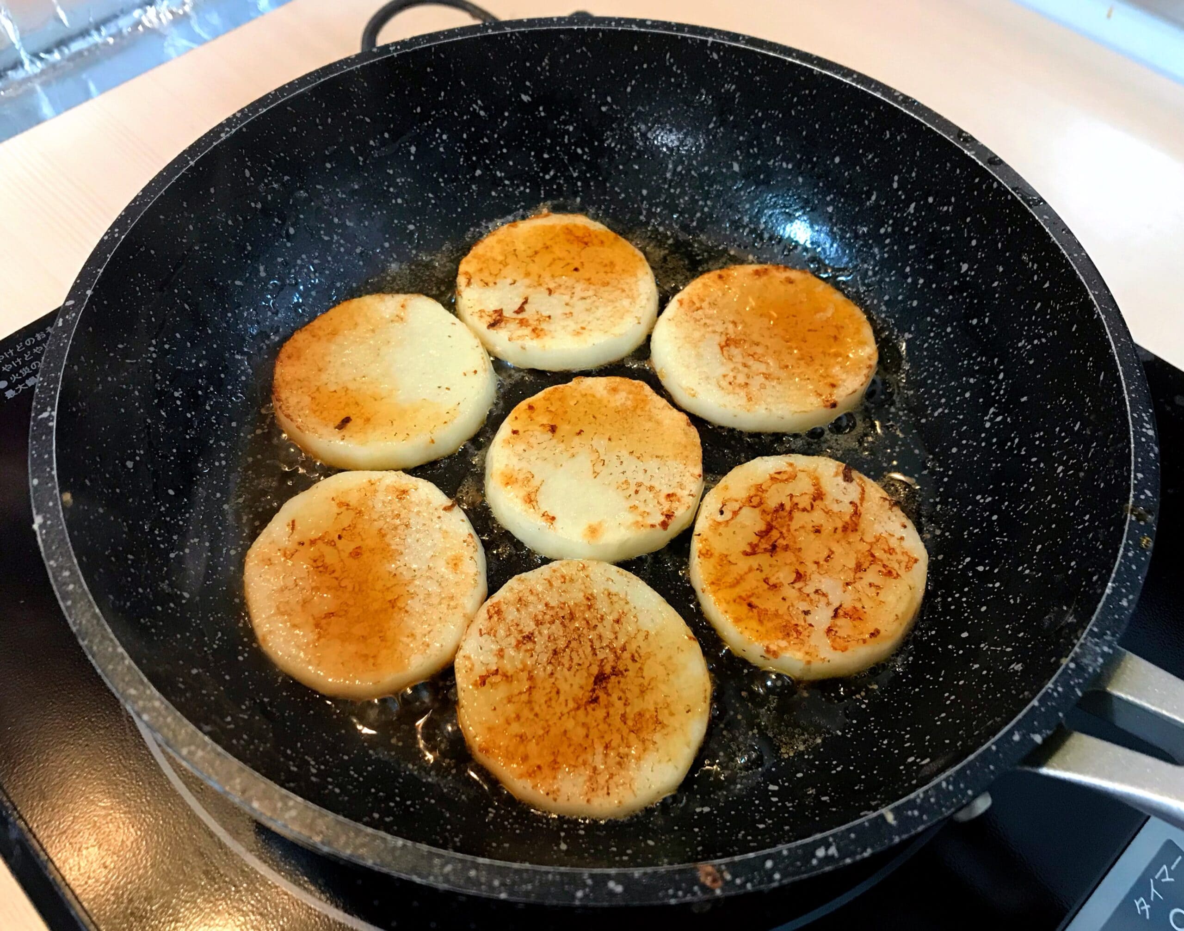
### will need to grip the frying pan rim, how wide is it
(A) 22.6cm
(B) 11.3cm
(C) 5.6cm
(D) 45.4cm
A

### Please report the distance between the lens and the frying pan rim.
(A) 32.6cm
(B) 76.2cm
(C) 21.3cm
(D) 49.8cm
C

